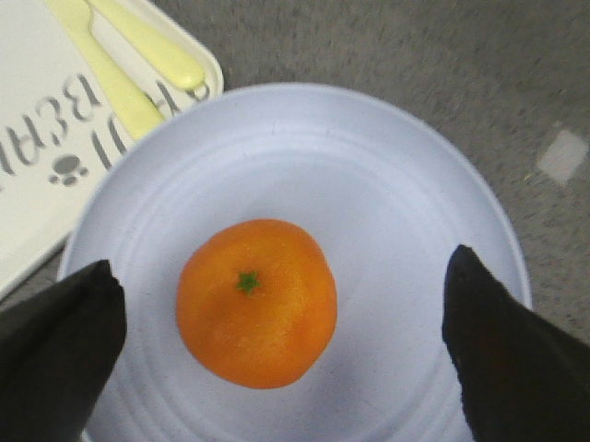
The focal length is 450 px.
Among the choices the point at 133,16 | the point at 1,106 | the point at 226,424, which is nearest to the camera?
the point at 226,424

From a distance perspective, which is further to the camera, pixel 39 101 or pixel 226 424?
pixel 39 101

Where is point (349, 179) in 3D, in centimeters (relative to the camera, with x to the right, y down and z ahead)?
(3.2, -1.3, 26.8)

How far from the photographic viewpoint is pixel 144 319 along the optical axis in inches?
9.25

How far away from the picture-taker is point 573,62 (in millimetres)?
320

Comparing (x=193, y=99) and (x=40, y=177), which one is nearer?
(x=40, y=177)

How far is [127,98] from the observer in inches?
10.88

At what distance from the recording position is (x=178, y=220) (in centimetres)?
25.0

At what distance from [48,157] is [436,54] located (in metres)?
0.258

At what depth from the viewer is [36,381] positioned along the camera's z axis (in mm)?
70

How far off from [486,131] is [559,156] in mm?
47

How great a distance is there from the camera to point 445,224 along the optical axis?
252 mm

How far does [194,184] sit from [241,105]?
0.052 m

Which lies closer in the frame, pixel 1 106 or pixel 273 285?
pixel 273 285

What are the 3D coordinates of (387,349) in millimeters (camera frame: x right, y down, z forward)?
(47, 77, 234)

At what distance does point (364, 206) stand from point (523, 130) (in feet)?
0.401

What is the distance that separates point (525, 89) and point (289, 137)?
0.551 feet

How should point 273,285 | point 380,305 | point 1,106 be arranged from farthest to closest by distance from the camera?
point 1,106 > point 380,305 > point 273,285

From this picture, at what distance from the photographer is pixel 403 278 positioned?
249 mm

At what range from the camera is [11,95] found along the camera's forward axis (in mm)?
279

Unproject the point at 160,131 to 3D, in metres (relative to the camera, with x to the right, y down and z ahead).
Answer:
(-0.072, -0.037, 0.241)

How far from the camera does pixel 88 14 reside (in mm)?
301

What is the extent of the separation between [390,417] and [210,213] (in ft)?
0.461
